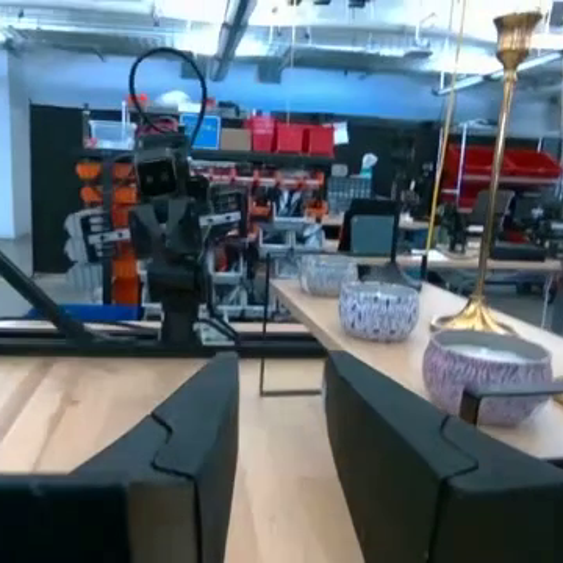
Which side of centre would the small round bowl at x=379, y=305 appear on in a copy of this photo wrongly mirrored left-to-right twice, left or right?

right

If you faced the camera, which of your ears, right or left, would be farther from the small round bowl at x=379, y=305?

right

